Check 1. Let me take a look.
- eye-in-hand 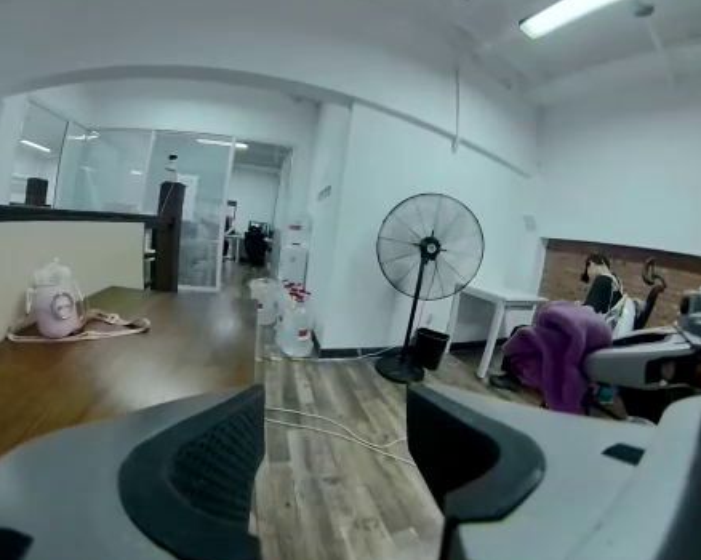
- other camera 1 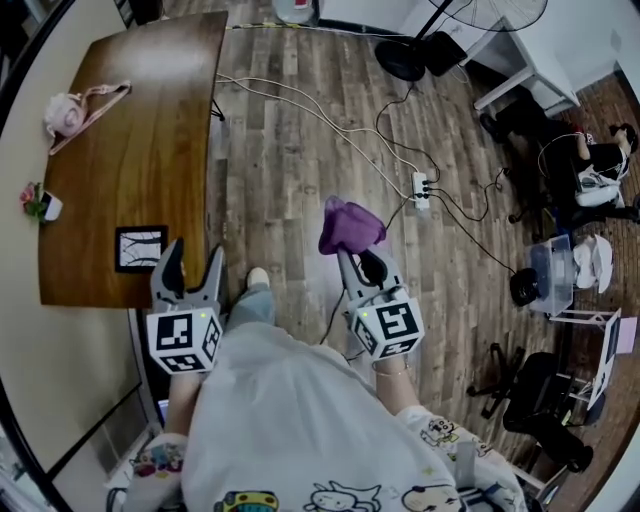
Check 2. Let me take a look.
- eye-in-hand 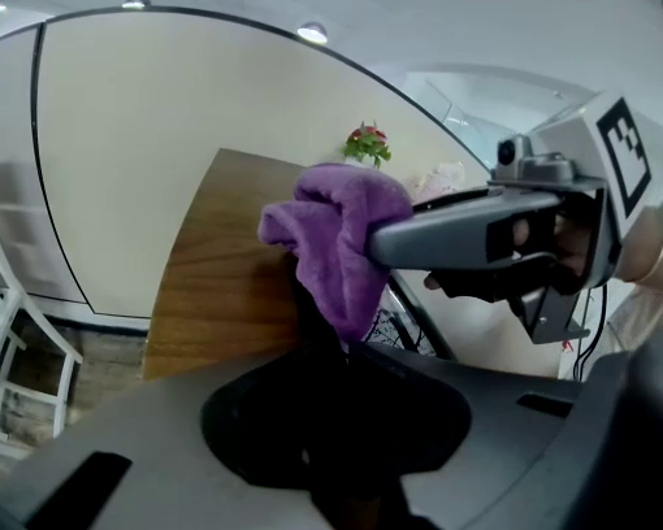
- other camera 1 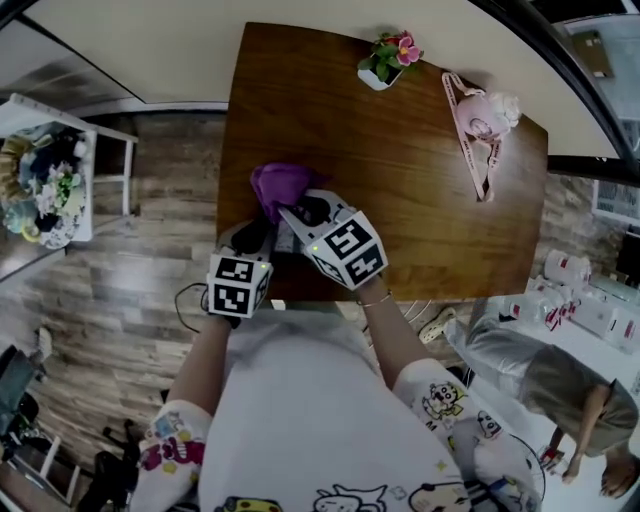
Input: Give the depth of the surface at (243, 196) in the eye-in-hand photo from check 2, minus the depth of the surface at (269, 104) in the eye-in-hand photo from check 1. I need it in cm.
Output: -286cm
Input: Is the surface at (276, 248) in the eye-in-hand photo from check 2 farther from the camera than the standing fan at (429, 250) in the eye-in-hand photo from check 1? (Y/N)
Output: N
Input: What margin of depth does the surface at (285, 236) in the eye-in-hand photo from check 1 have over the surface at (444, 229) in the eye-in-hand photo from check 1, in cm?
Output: approx. 121cm
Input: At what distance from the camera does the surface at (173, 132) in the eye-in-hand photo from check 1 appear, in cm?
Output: approx. 277cm
